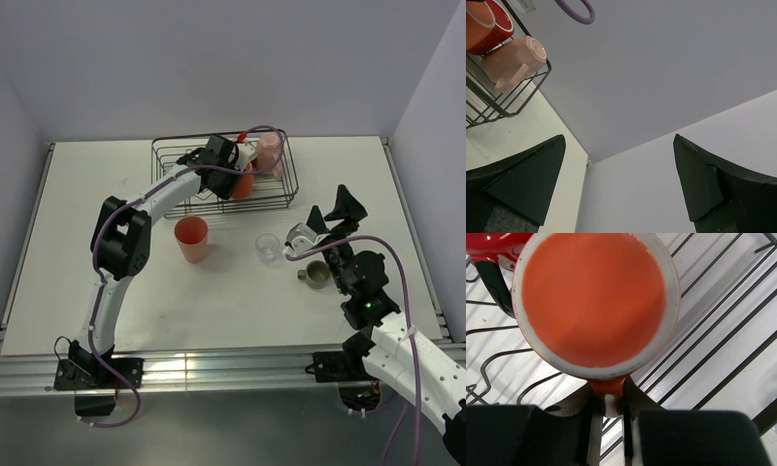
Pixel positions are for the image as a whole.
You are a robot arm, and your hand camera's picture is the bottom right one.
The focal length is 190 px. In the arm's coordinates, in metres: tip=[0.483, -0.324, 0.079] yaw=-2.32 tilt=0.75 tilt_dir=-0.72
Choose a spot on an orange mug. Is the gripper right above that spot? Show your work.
Orange mug: at (593, 298)
Going straight down, the gripper lands at: (613, 373)
Offset right in the image ≈ 0.000 m
Offset up in the image ≈ 0.047 m
Image right, in the arm's axes = (cos(yaw), sin(yaw)) = (cos(-2.32), sin(-2.32)) = (-0.681, -0.732)
Image up, in the arm's axes = (-sin(yaw), cos(yaw)) = (0.732, -0.681)
Move = offset right · image right + offset up · image up = 0.000 · (-0.681, -0.732) + 0.047 · (0.732, -0.681) = (0.034, -0.032) m
Target = tip + move = (0.483, -0.324) + (0.034, -0.032) = (0.517, -0.356) m
Distance to move = √(0.034² + (-0.032)²) = 0.047 m
Lined up (within 0.02 m)? 0.047 ≥ 0.02, so no
